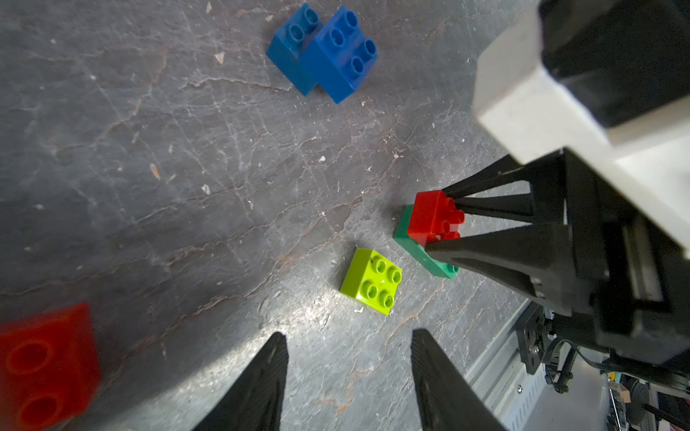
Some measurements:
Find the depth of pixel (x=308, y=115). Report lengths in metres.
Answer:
0.159 m
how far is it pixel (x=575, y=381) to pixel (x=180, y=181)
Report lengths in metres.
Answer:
0.670 m
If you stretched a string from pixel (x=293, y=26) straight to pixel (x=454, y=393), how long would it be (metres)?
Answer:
0.165 m
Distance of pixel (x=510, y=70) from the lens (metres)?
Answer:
0.069 m
